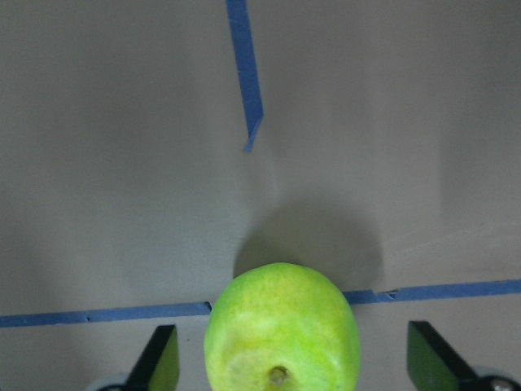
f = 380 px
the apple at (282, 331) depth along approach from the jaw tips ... 1.7 cm
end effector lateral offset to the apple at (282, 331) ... left: 0.2 cm
